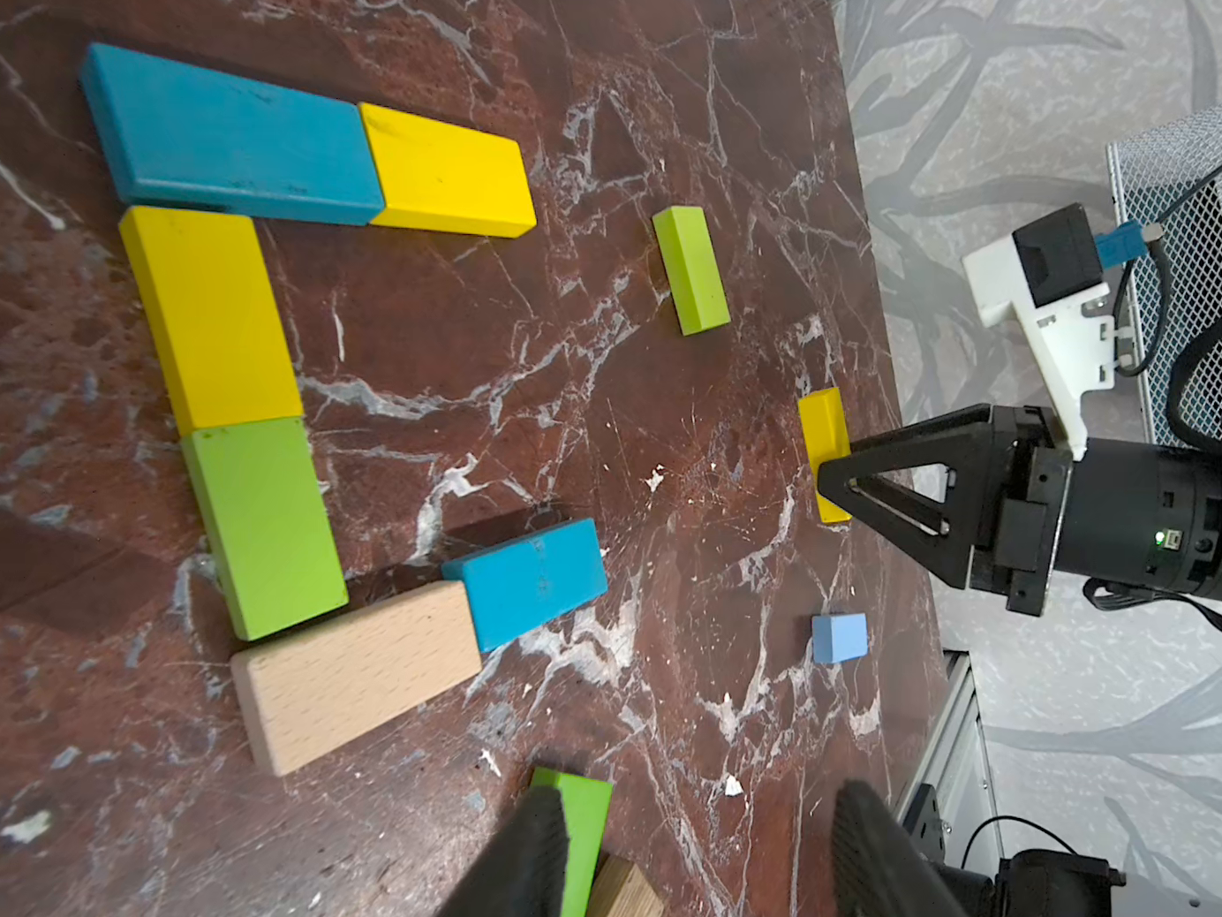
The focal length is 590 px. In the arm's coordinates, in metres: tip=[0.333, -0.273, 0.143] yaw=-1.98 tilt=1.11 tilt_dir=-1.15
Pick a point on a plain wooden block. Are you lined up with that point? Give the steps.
Plain wooden block: at (342, 676)
Spot straight below the gripper: (362, 744)
Offset right in the picture ≈ -0.008 m
Offset up in the picture ≈ 0.017 m
Picture right, in the arm's axes = (cos(yaw), sin(yaw)) = (cos(-1.98), sin(-1.98)) = (-0.398, -0.917)
Picture up, in the arm's axes = (-sin(yaw), cos(yaw)) = (0.917, -0.398)
Move = offset right × picture right + offset up × picture up = -0.008 × (-0.398, -0.917) + 0.017 × (0.917, -0.398) = (0.019, 0.001) m
Goal = tip + move = (0.333, -0.273) + (0.019, 0.001) = (0.352, -0.272) m
Distance to move = √(0.019² + 0.001²) = 0.019 m
Lined up (within 0.02 m)? 0.019 < 0.02, so yes
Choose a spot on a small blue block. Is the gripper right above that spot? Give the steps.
Small blue block: at (536, 577)
Spot straight below the gripper: (362, 744)
Offset right in the picture ≈ 0.053 m
Offset up in the picture ≈ 0.046 m
Picture right, in the arm's axes = (cos(yaw), sin(yaw)) = (cos(-1.98), sin(-1.98)) = (-0.398, -0.917)
Picture up, in the arm's axes = (-sin(yaw), cos(yaw)) = (0.917, -0.398)
Move = offset right × picture right + offset up × picture up = 0.053 × (-0.398, -0.917) + 0.046 × (0.917, -0.398) = (0.021, -0.067) m
Goal = tip + move = (0.333, -0.273) + (0.021, -0.067) = (0.354, -0.340) m
Distance to move = √(0.021² + (-0.067)²) = 0.070 m
Lined up (within 0.02 m)? 0.070 ≥ 0.02, so no
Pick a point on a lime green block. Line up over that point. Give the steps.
Lime green block: at (583, 794)
Spot straight below the gripper: (362, 744)
Offset right in the picture ≈ 0.082 m
Offset up in the picture ≈ -0.026 m
Picture right, in the arm's axes = (cos(yaw), sin(yaw)) = (cos(-1.98), sin(-1.98)) = (-0.398, -0.917)
Picture up, in the arm's axes = (-sin(yaw), cos(yaw)) = (0.917, -0.398)
Move = offset right × picture right + offset up × picture up = 0.082 × (-0.398, -0.917) + (-0.026) × (0.917, -0.398) = (-0.056, -0.065) m
Goal = tip + move = (0.333, -0.273) + (-0.056, -0.065) = (0.277, -0.338) m
Distance to move = √((-0.056)² + (-0.065)²) = 0.086 m
Lined up before moving (within 0.02 m)? 0.086 ≥ 0.02, so no
